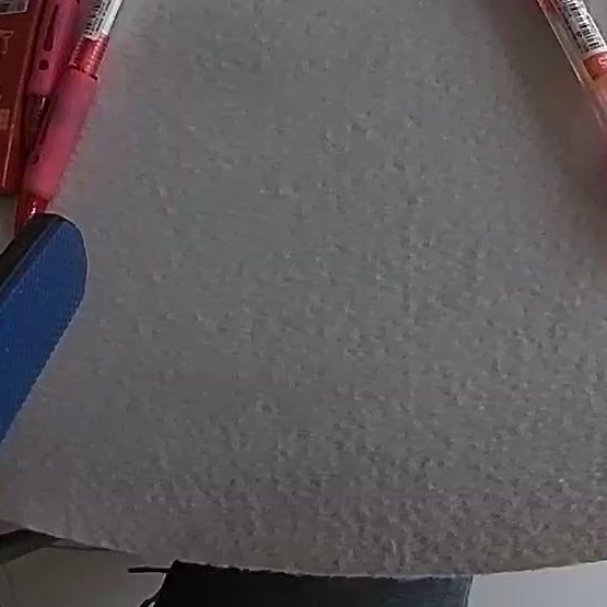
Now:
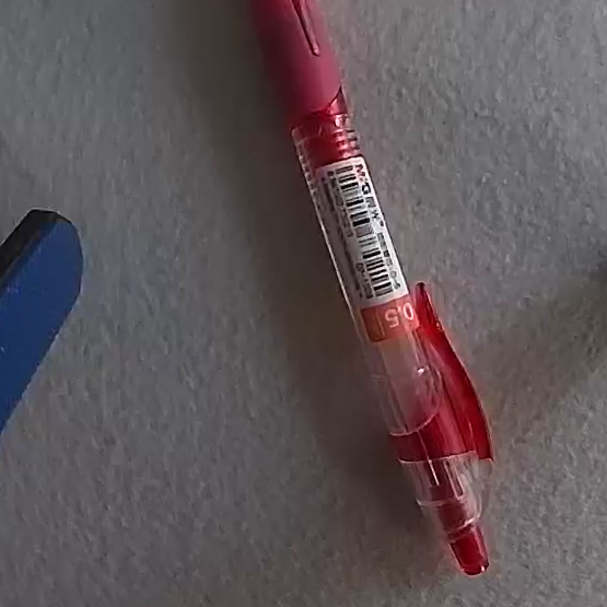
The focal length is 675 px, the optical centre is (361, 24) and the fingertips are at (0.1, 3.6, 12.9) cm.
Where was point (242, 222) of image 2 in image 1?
[497, 33]
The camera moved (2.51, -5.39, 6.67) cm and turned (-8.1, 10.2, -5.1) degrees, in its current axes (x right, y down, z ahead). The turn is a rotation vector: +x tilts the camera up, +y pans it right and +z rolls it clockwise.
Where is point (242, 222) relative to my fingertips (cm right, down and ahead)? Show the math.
Same point in image 1: (497, 33)
Lens distortion: small
With the camera's turn undone = (497, 33) rotated by (8.1, -10.2, 5.1) degrees = (378, -56)
Parallax in y = -56 - 222 = -278 px
Pixels from centre = -56 - 24 = -80 px
Depth = (focal length * move down - pixels from centre * move ahead) / parallax = (675 * (-5.39) - (-80) * 6.67) / (-278) = (-3638.25 - (-533.6)) / (-278) = -3104.65 / (-278) = 11.2 cm
Right of the camera ~ -2.1 cm
Down from the camera ~ 3.4 cm
From the fingertips = (right, down, depth) - fingertips = (-2.1, 3.4, 11.2) - (0.1, 3.6, 12.9) = (-2.2, -0.2, -1.7) cm
Between the fingers? maybe
